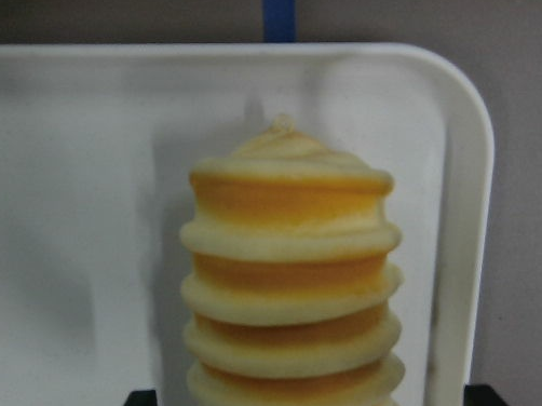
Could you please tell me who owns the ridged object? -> Sorry, I can't tell from the photo.
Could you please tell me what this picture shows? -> It shows a cream and orange ridged object, resembling a spiral pastry, lying on a white tray.
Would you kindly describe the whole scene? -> A white tray with rounded corners rests on a grey surface, and a cream and orange object with stacked ridges and a pointed tip lies on it. A blue strip is visible at the top edge, and dark tips, likely the gripper's, show at the bottom. The lighting is rather dim.
depth from camera for the point at (383, 317)
Answer in inches. Digits only. -> 5.6
For the log: distance between the bread seen at (289, 305) and the white tray seen at (29, 229) (inches)? Digits only. -> 3.7
does the white tray seen at (29, 229) sit closer to the lens than the bread seen at (289, 305) does -> No.
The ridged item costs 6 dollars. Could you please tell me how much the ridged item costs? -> 6 dollars.
